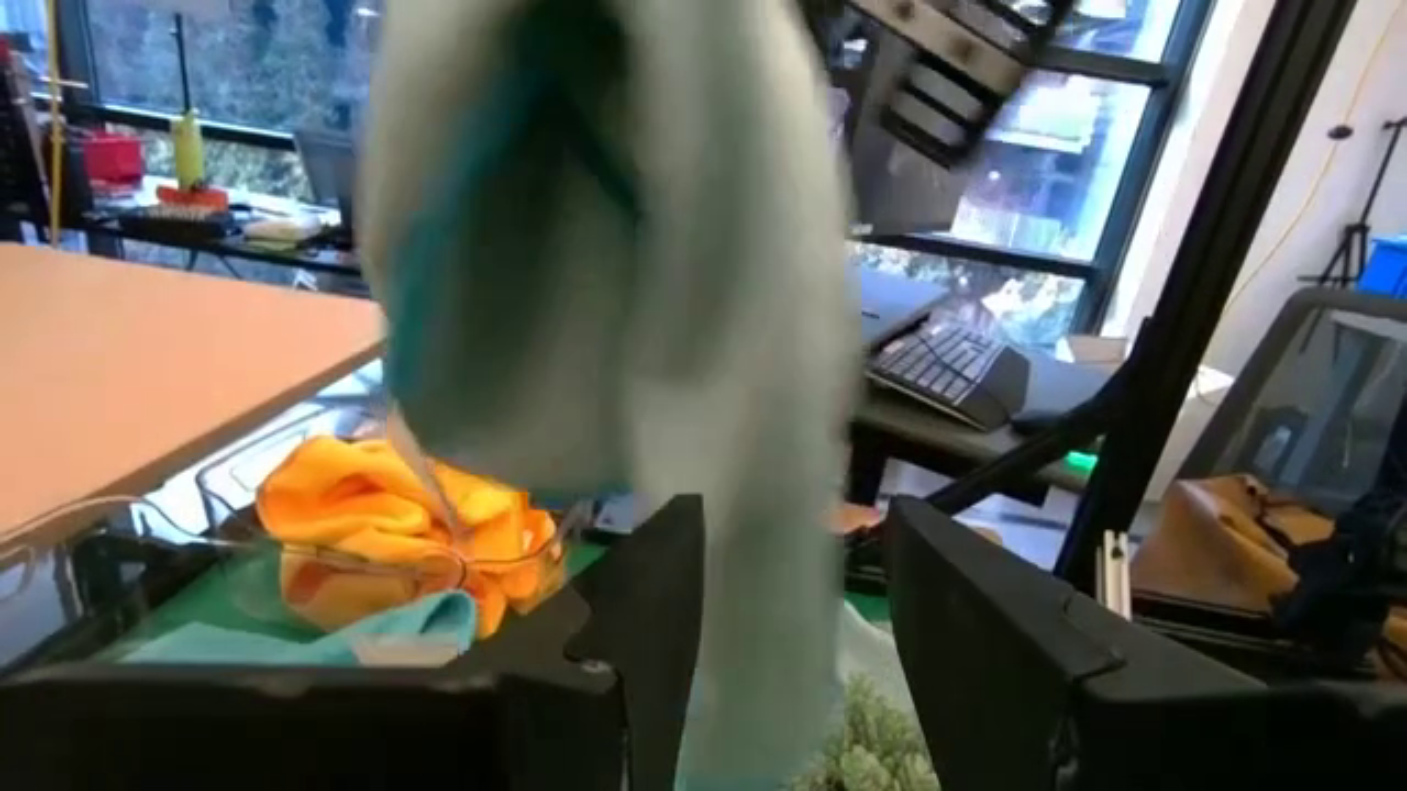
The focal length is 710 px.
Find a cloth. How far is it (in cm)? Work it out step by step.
Pixel: (344, 502)
Opposite edges: (267, 531), (560, 543)
Apparent size = sqrt((560 - 267)^2 + (543 - 531)^2) = 293 px
Physical size ≈ 20.9 cm
Depth = focal length * physical size / apparent size = 710 * 20.9 / 293 = 50.6 cm
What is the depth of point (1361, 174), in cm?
237.1
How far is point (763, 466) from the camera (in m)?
0.14
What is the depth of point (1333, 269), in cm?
247.1
